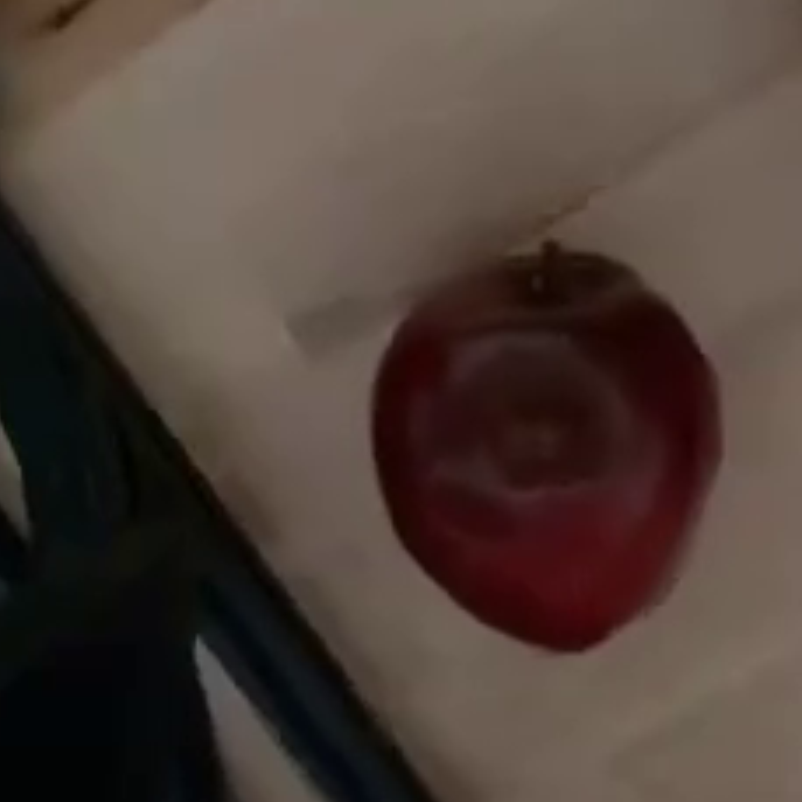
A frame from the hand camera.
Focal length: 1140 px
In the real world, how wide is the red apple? 9.0 cm
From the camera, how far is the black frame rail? 32.8 cm
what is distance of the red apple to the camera 26.4 cm
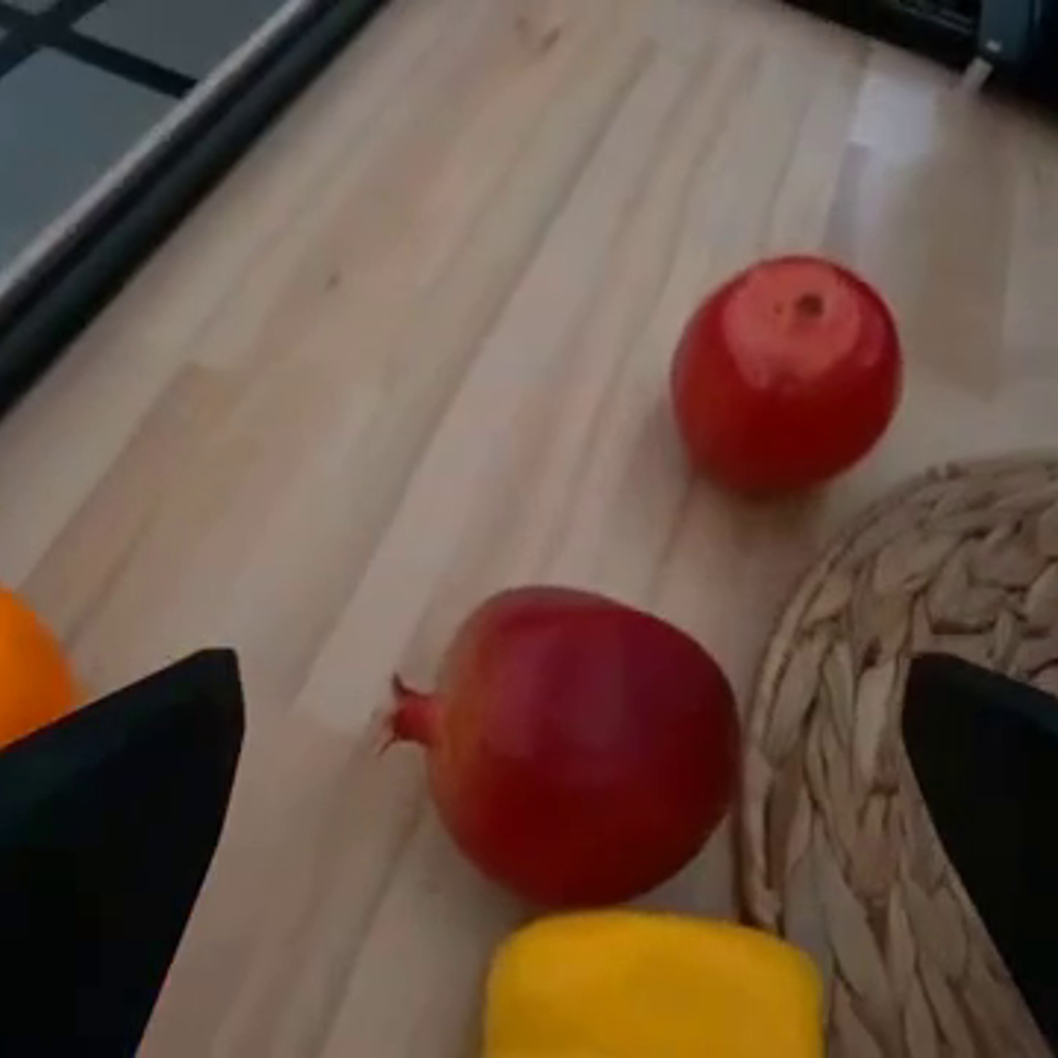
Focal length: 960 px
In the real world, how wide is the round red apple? 7.6 cm
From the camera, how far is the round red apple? 30.7 cm
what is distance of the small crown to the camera 23.5 cm
